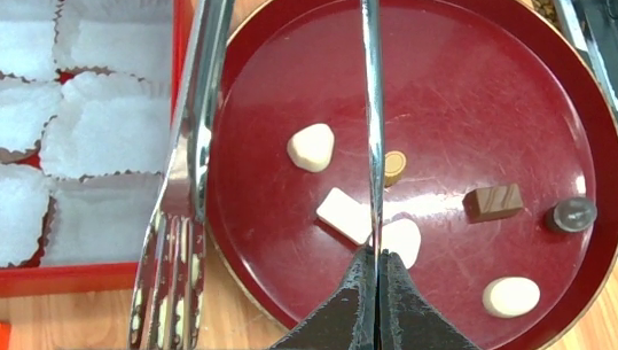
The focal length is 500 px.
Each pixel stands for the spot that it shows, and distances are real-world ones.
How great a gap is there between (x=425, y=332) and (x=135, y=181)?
0.275 m

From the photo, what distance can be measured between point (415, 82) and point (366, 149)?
6.9cm

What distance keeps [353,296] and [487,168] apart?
0.277 meters

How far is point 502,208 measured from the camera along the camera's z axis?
1.063ft

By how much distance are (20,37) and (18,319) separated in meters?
0.185

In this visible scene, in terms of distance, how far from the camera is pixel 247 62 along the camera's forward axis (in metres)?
0.367

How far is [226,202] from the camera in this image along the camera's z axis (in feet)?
1.094

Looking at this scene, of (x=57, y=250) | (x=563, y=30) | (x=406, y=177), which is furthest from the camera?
(x=563, y=30)

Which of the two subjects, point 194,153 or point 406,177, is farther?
point 406,177

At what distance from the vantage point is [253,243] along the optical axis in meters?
0.325

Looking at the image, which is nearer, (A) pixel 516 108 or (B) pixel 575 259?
(B) pixel 575 259

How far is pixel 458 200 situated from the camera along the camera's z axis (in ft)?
1.116

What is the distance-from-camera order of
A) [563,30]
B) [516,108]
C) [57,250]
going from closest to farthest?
[57,250] → [516,108] → [563,30]

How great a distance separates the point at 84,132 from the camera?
0.344 m

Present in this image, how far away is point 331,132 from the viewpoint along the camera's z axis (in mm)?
347

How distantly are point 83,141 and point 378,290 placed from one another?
28.6cm

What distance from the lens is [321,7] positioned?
387mm

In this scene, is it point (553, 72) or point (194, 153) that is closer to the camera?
point (194, 153)

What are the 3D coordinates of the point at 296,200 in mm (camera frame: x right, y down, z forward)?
(-7, 17, 336)

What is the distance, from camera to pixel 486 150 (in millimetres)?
355

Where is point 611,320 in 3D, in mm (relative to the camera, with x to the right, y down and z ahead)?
(214, 103, 319)

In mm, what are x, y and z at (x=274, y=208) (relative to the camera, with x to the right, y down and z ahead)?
(-22, 22, 334)

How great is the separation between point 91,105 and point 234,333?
176 mm
